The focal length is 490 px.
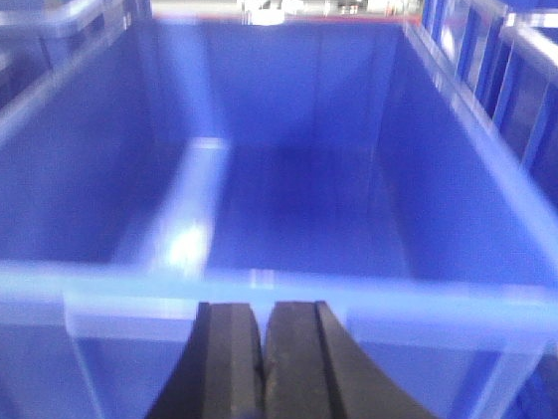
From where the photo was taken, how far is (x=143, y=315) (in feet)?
0.72

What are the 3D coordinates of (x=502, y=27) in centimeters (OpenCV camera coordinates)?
(27.6, -22.5, 61.8)

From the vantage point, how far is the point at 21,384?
0.27m

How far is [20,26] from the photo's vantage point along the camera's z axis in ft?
1.64

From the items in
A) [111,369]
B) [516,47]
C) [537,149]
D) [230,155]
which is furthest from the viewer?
[230,155]

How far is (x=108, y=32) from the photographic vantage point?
1.799 feet

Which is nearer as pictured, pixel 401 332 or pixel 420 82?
pixel 401 332

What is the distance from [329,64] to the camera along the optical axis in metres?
0.61

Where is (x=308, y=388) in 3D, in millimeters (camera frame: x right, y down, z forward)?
(5, 30, 84)

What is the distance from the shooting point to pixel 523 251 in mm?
273

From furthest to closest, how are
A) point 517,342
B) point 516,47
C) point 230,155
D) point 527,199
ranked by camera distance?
point 230,155
point 516,47
point 527,199
point 517,342

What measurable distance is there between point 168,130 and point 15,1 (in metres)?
0.41

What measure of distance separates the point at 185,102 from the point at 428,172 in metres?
0.34

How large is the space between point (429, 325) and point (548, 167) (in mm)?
371

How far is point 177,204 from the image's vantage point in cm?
56.2

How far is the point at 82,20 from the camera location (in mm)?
524

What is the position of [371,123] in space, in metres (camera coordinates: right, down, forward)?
(0.120, -0.112, 0.645)

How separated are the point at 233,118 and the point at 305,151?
0.352 feet

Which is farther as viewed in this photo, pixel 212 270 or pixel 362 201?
pixel 362 201

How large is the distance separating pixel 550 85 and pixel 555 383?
11.24 inches

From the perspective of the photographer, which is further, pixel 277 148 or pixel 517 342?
pixel 277 148

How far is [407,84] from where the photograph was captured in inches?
21.24
